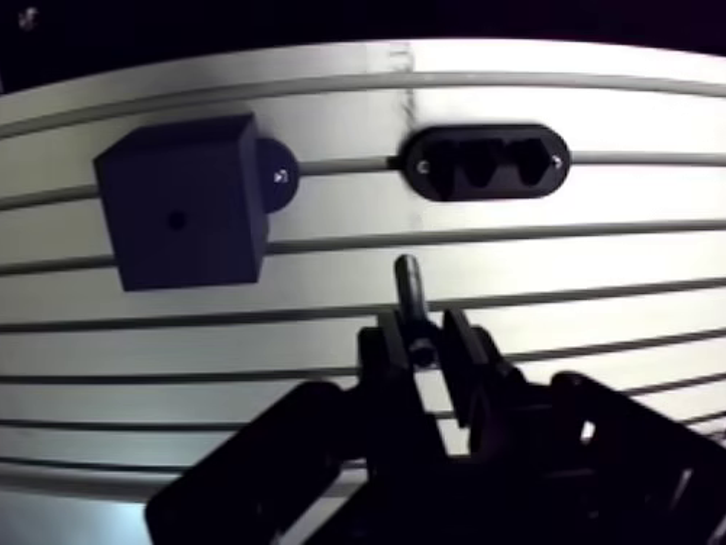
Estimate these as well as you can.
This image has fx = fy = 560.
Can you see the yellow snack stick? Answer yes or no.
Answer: no
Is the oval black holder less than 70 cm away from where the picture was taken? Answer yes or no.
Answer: yes
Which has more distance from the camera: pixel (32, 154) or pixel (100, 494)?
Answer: pixel (100, 494)
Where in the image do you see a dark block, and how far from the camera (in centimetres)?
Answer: (178, 203), 25.8 cm
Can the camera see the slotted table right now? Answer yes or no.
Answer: yes
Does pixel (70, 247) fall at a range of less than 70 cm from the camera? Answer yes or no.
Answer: yes
